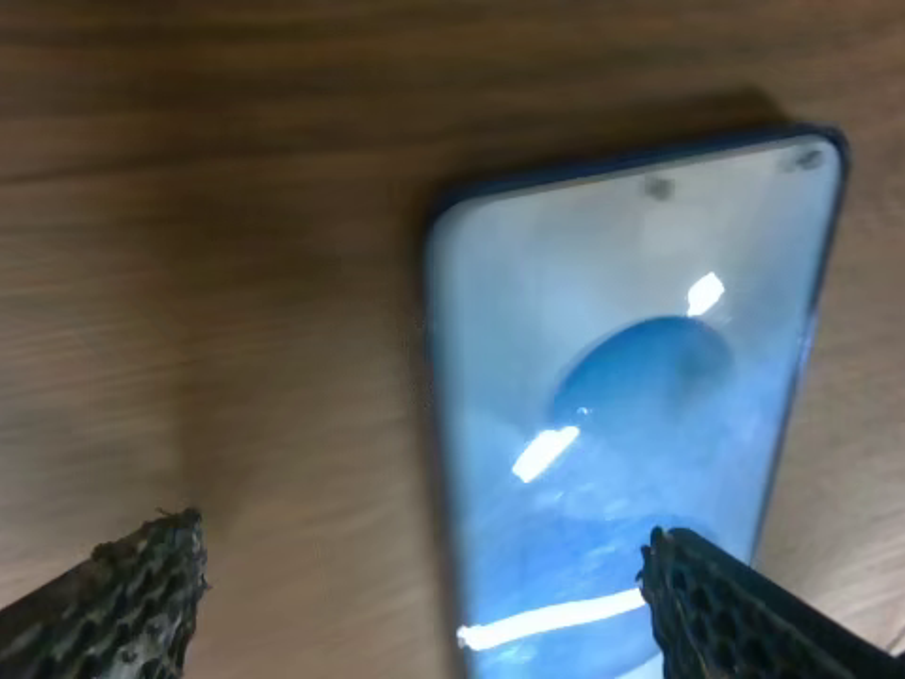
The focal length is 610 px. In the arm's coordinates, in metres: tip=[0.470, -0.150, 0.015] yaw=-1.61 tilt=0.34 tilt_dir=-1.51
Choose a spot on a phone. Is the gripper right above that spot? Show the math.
Phone: at (625, 272)
Going straight down, the gripper lands at: (391, 479)
Error right in the image ≈ 0.038 m
Error up in the image ≈ 0.039 m
Image right, in the arm's axes = (cos(yaw), sin(yaw)) = (cos(-1.61), sin(-1.61)) = (-0.039, -0.999)
Image up, in the arm's axes = (-sin(yaw), cos(yaw)) = (0.999, -0.039)
Move = error right × image right + error up × image up = 0.038 × (-0.039, -0.999) + 0.039 × (0.999, -0.039) = (0.037, -0.039) m
Goal = tip + move = (0.470, -0.150) + (0.037, -0.039) = (0.507, -0.189) m
Distance to move = √(0.037² + (-0.039)²) = 0.054 m
Lined up (within 0.02 m)? 0.054 ≥ 0.02, so no
